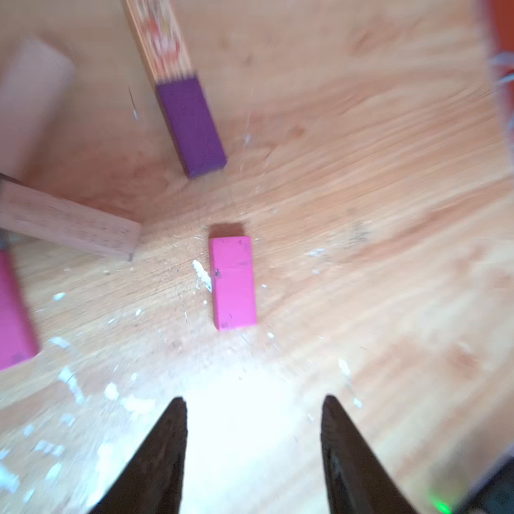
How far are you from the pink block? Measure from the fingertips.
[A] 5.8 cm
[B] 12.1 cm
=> B
